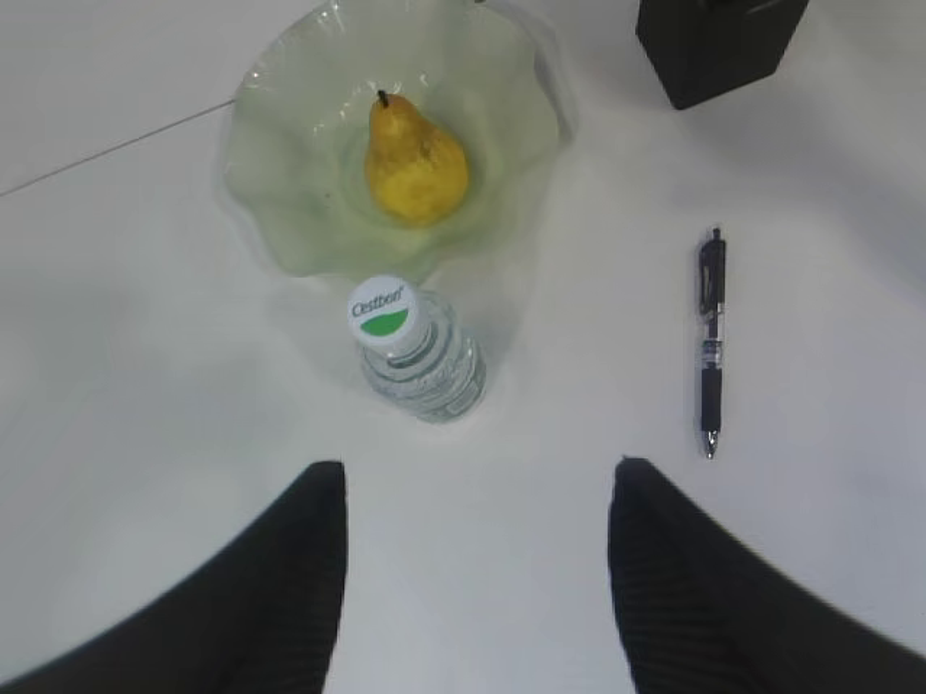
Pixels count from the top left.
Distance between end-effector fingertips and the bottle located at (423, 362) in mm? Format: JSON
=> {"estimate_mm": 211}
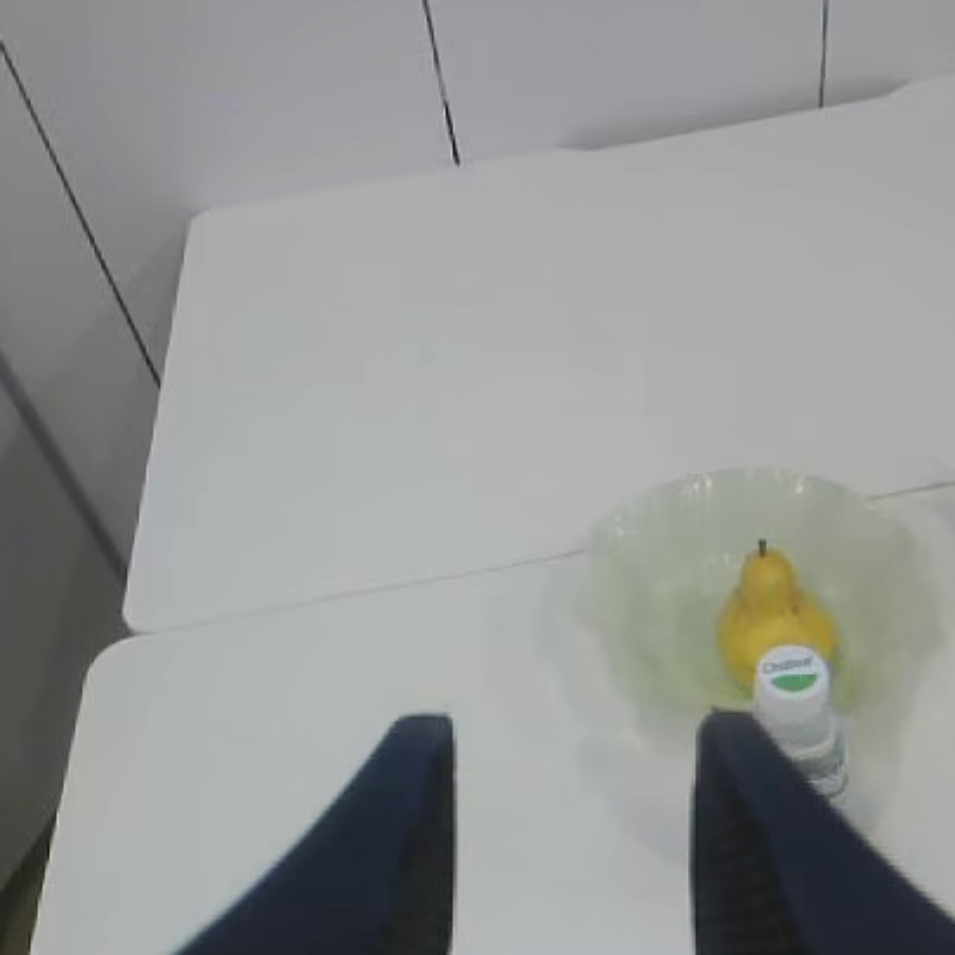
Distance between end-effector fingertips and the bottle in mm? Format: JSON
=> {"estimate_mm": 406}
